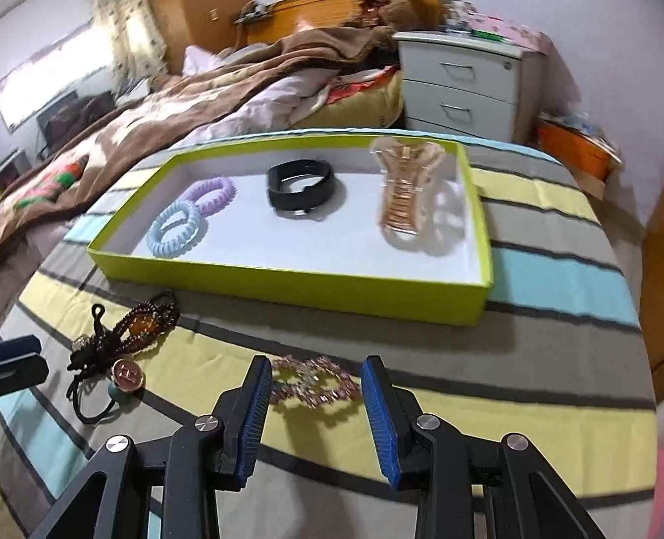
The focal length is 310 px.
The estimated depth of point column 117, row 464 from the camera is 4.9 centimetres.
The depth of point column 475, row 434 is 10.7 centimetres.
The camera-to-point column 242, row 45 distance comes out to 166.7 centimetres.
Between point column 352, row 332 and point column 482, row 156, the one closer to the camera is point column 352, row 332.
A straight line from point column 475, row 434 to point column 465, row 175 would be 16.0 centimetres long.
